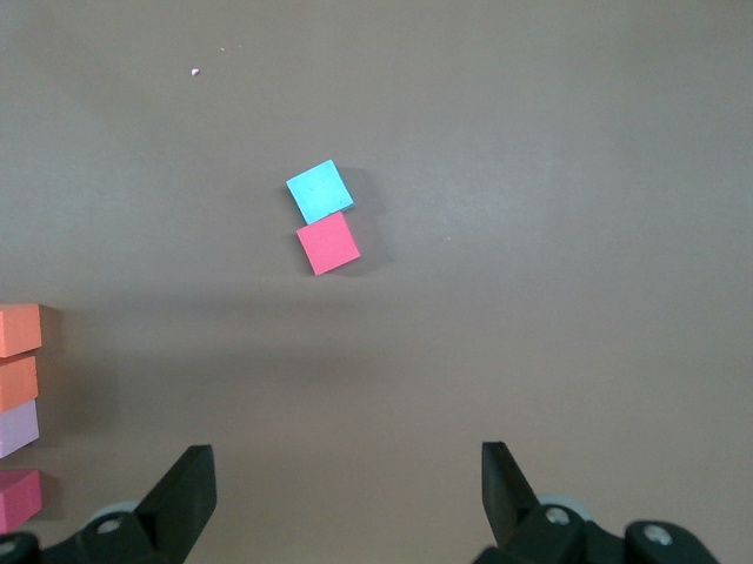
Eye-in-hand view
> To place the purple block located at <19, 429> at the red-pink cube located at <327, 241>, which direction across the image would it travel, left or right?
Right
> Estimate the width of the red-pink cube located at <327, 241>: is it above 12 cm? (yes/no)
No
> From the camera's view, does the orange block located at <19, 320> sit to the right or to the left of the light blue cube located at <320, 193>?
Left
